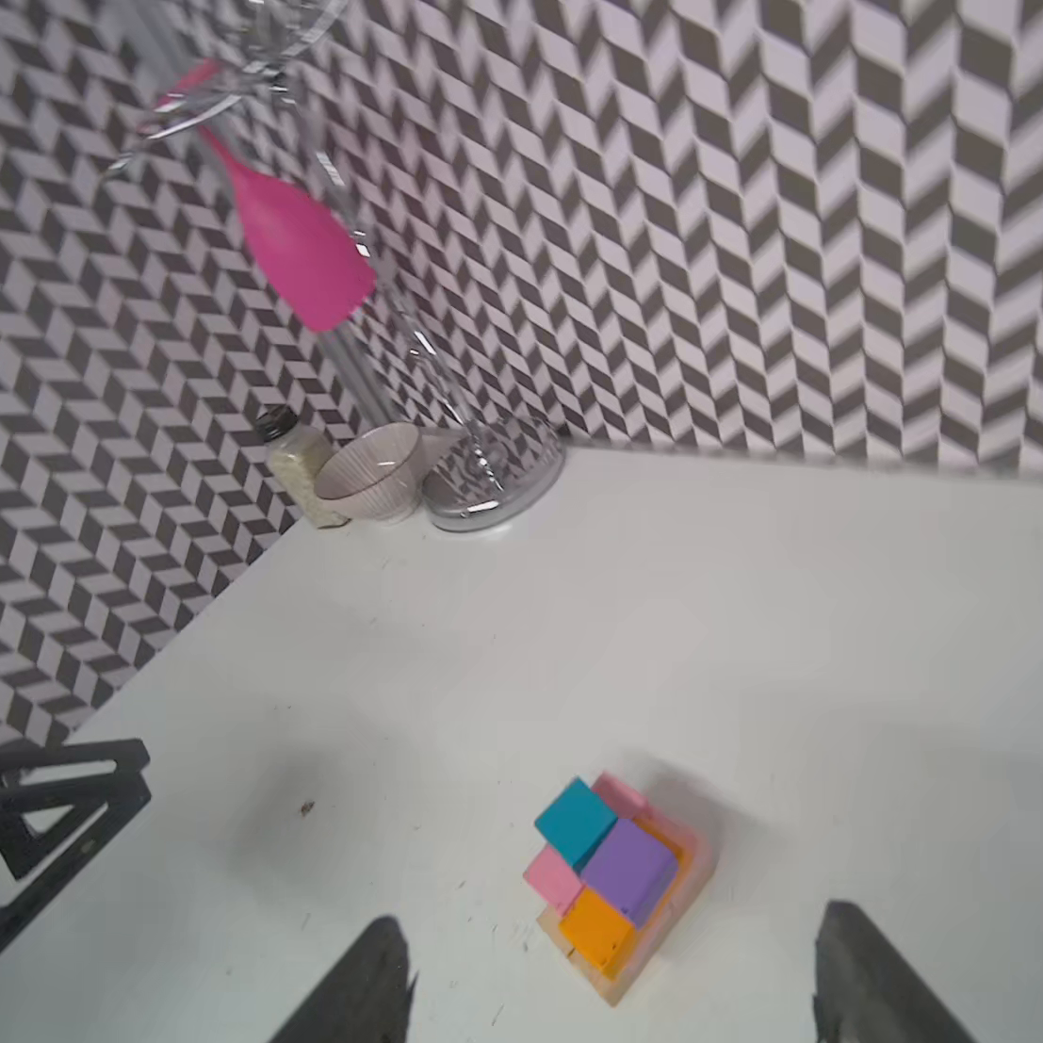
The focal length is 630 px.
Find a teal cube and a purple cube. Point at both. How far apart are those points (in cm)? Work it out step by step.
Teal cube: at (574, 823), depth ≈ 28.2 cm
Purple cube: at (631, 866), depth ≈ 26.3 cm
Offset across the image ≈ 2.6 cm
Depth offset = 28.2 − 26.3 = 1.9 cm
Straight-line distance = √(offset across the image² + depth offset²) = √(2.6² + 1.9²) = 3.2 cm
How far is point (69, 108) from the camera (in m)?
0.562
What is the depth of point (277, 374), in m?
0.755
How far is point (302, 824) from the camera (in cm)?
40.1
